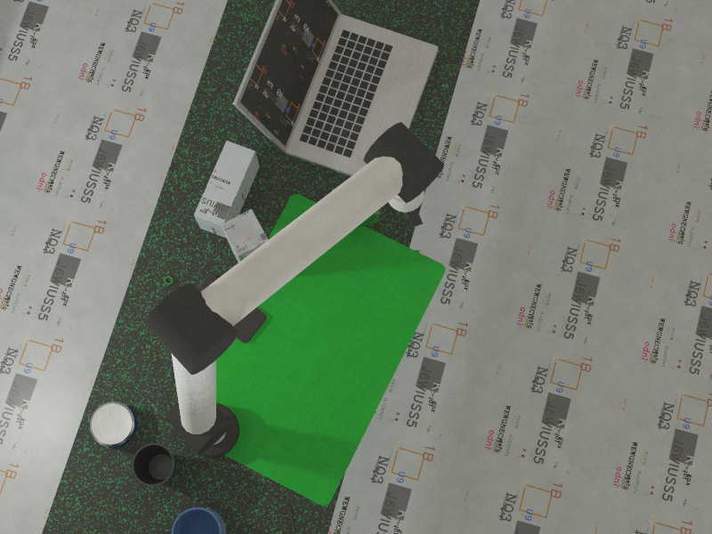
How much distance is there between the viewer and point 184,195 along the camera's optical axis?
2.144 metres

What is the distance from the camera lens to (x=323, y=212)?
1.404 meters

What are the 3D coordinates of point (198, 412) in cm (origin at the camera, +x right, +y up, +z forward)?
(-24.6, -22.6, 163.9)

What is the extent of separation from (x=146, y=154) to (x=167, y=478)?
1203 mm

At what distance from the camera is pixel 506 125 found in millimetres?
2902

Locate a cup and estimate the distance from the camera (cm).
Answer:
(153, 465), 201.1 cm

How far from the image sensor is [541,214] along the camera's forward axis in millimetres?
2842

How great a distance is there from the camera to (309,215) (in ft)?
4.600

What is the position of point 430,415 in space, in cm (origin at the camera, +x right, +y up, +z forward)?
(19.1, -38.2, 271.3)

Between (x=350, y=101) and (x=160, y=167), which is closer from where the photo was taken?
(x=350, y=101)

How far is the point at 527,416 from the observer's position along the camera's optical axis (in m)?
2.714

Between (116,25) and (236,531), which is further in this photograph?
(116,25)

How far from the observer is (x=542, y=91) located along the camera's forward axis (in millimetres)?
2927

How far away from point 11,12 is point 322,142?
4.296 feet

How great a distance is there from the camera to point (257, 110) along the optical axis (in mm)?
2044

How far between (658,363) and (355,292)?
3.420ft

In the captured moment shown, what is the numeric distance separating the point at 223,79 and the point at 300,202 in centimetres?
31.4
